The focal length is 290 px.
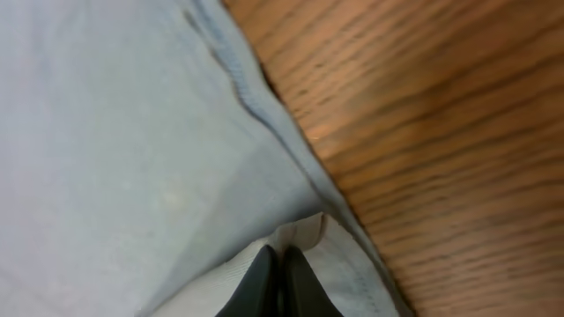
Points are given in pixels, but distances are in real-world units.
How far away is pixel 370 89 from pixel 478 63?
0.126 ft

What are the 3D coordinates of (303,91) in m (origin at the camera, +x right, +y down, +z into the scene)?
(0.011, -0.030, 0.128)

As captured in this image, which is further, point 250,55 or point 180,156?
point 180,156

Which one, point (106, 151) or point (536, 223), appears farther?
point (106, 151)

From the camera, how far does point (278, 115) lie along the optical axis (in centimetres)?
13.5

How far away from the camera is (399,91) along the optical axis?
11.5 centimetres

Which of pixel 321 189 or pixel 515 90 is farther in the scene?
pixel 321 189

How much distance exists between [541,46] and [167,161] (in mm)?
174

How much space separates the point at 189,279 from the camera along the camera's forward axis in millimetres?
188

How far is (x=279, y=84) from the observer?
0.430 feet

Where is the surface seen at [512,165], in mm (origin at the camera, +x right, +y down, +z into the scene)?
(90, 3, 109)

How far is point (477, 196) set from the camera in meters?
0.12

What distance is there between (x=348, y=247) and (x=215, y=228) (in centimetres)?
7.6

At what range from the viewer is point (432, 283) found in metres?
0.13

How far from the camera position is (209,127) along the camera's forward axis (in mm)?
150

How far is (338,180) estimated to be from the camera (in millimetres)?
134

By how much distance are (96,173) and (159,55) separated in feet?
0.32

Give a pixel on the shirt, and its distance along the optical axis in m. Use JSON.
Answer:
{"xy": [132, 132], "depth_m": 0.169}
